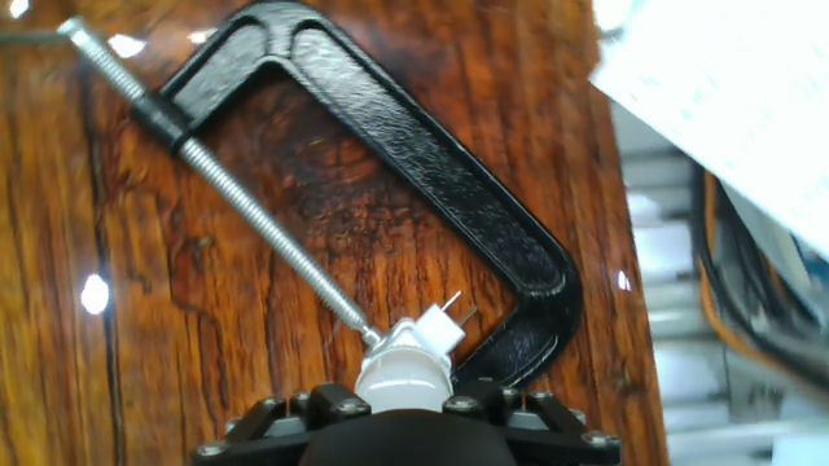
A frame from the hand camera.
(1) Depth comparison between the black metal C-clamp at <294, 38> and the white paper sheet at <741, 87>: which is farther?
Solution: black metal C-clamp
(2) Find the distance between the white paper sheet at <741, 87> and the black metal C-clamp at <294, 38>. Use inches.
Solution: 10.2
